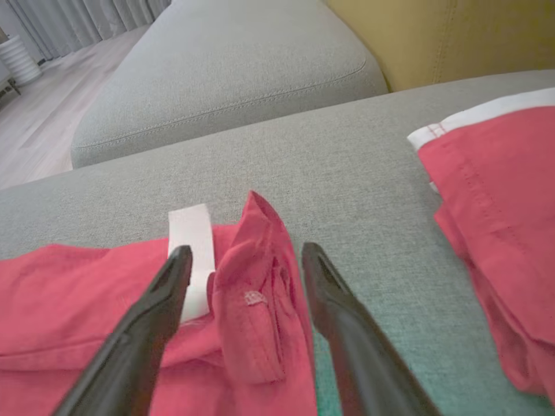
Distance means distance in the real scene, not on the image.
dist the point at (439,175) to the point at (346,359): 11 centimeters.
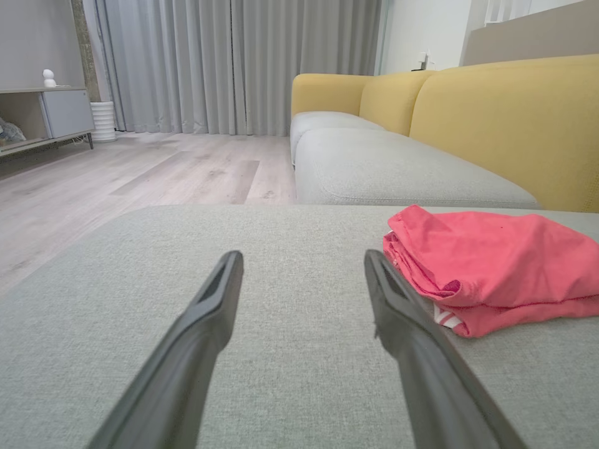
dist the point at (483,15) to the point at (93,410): 218 centimeters.
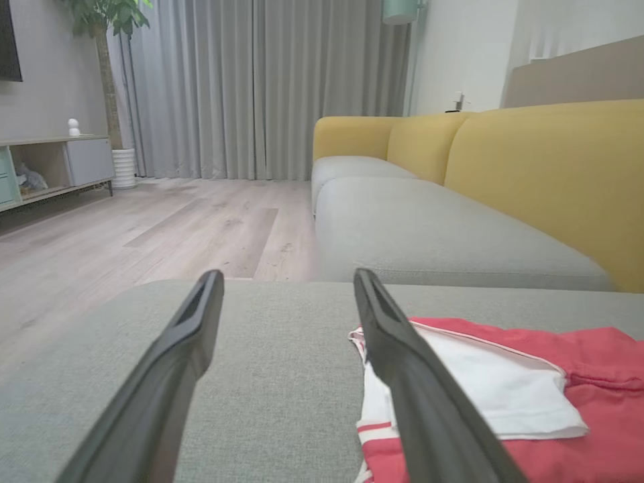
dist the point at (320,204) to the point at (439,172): 67 centimeters.
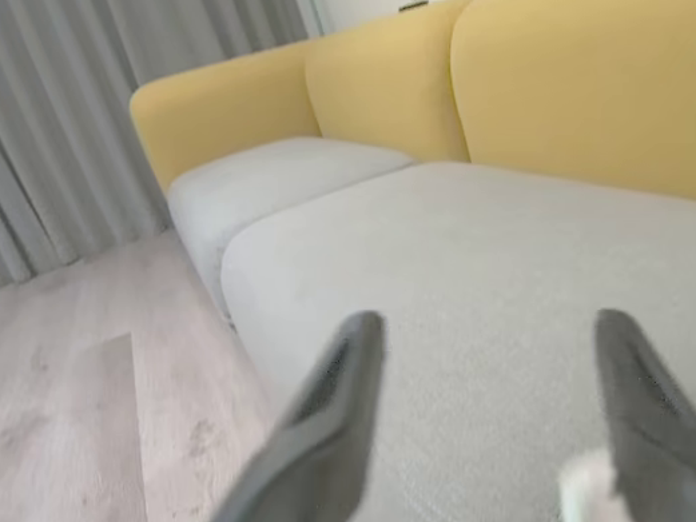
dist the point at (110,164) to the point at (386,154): 198 centimeters.
